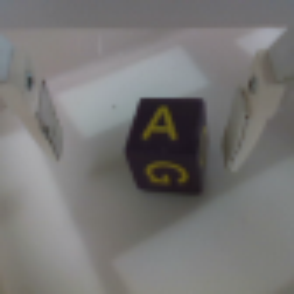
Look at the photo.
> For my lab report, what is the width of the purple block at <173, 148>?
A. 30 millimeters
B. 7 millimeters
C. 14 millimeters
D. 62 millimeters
A.
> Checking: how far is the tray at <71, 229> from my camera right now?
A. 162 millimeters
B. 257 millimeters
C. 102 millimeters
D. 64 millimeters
A.
